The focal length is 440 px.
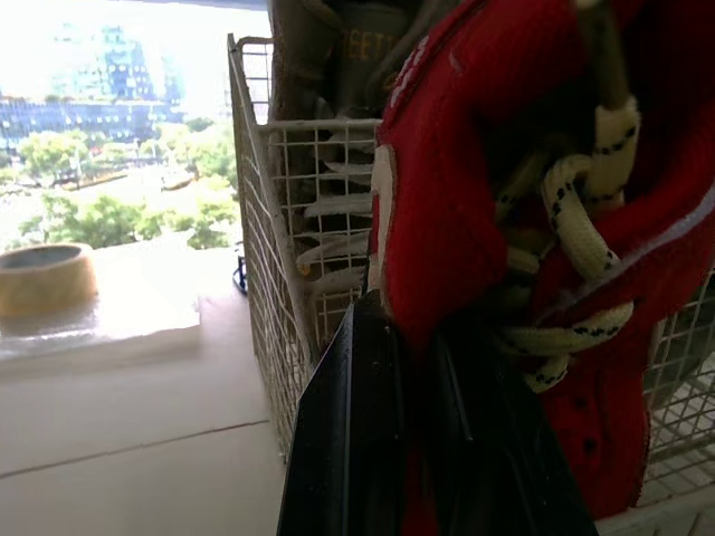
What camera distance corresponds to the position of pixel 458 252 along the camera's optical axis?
0.205 ft

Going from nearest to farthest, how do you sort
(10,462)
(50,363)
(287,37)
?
(287,37) < (10,462) < (50,363)

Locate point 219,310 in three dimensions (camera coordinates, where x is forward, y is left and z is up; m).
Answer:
(0.445, 0.144, -0.047)

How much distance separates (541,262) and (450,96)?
0.096ft

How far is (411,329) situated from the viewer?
0.07 meters

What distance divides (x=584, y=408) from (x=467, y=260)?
1.86 inches

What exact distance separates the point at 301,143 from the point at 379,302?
12.6 centimetres

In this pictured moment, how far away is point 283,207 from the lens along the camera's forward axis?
200mm

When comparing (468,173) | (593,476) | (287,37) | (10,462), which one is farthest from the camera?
(10,462)

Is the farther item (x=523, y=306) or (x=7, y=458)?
(x=7, y=458)

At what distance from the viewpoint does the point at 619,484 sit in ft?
0.32

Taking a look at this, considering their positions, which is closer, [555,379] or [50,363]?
[555,379]

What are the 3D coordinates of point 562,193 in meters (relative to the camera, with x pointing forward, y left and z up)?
(0.064, -0.029, 0.010)

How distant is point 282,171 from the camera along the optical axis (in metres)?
0.19

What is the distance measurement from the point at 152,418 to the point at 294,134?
226mm

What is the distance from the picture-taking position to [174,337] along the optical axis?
1.297ft

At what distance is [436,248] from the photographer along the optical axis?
63 mm

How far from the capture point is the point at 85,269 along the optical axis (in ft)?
1.51

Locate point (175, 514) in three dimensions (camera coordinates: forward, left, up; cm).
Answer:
(22.6, 9.7, -13.0)

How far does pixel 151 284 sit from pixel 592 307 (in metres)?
0.52

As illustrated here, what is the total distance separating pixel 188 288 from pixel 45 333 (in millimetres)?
140

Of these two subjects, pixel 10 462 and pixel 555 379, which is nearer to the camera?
pixel 555 379

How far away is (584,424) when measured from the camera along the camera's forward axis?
0.09m
